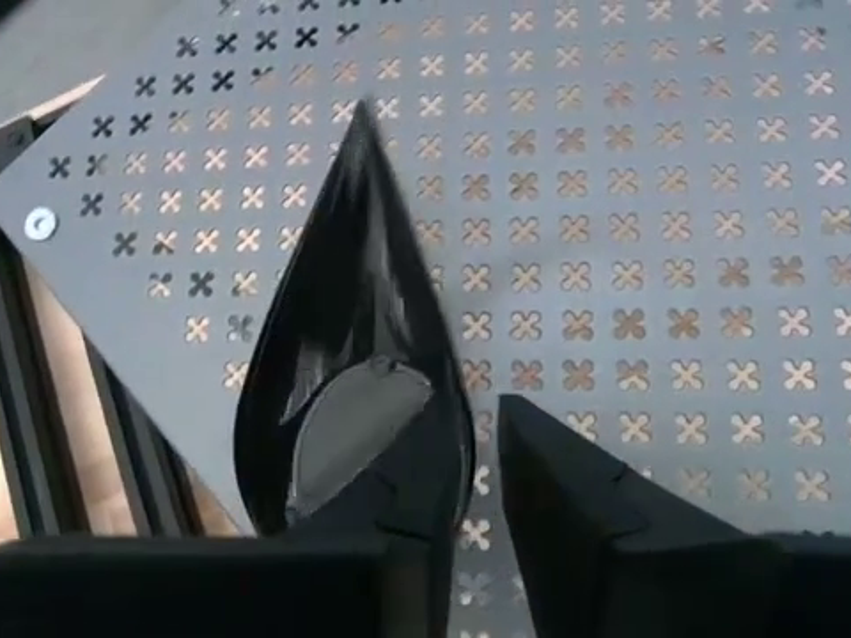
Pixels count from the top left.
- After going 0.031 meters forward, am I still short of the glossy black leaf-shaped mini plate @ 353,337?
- No
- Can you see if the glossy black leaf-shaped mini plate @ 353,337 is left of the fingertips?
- Yes
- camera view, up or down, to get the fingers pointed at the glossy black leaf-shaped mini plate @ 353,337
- Up
